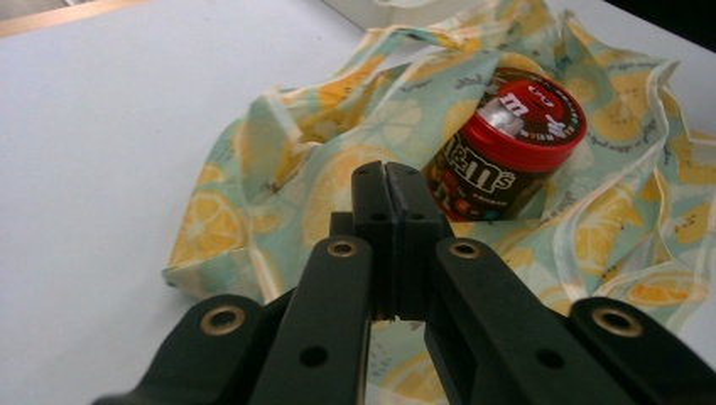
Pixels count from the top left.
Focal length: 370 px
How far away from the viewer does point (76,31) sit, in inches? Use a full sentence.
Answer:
From the viewpoint of this photo, point (76,31) is 11.6 in away.
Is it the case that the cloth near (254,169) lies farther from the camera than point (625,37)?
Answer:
no
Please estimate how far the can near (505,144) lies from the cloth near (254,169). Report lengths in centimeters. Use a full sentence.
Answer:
The segment joining the can near (505,144) and the cloth near (254,169) has a length of 12.8 cm.
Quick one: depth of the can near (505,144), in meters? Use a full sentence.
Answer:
From the lens, the can near (505,144) is about 0.173 m away.
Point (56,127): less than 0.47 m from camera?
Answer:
yes
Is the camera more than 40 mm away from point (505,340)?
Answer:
yes
